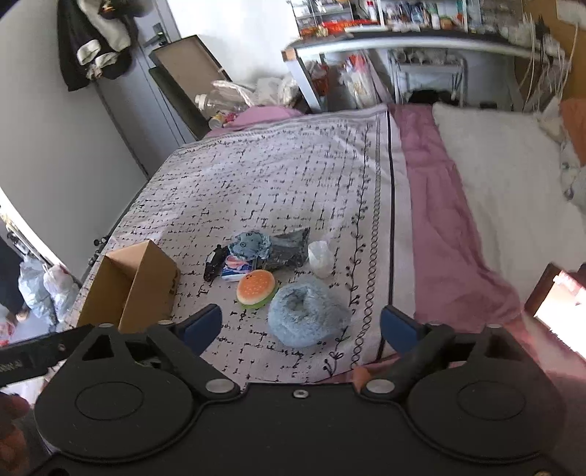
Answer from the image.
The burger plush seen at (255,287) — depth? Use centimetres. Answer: 37.3 centimetres.
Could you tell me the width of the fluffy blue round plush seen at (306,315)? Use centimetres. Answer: 8.5 centimetres.
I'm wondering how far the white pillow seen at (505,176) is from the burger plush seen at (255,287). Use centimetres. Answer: 52.9 centimetres.
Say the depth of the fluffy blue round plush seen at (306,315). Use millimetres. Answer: 298 millimetres.
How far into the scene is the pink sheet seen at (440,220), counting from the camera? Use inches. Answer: 15.0 inches.
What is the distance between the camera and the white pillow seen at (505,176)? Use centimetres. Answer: 43.7 centimetres.
